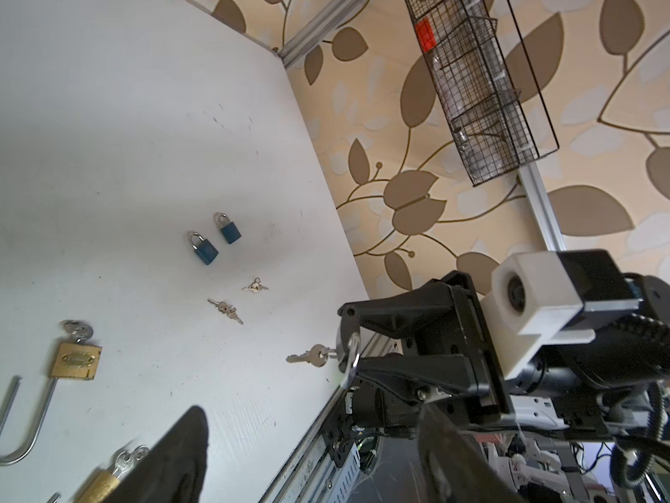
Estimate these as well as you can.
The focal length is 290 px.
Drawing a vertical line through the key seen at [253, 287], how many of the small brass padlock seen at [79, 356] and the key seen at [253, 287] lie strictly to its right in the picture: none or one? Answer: None
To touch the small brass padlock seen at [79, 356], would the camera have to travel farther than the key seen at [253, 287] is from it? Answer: No
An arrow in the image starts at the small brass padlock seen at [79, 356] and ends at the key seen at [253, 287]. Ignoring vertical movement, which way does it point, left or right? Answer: Right
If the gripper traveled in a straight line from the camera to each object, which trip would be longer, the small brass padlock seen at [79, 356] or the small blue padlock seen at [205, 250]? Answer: The small blue padlock
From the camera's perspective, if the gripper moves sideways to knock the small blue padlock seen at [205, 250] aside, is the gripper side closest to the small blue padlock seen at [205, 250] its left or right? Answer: Left
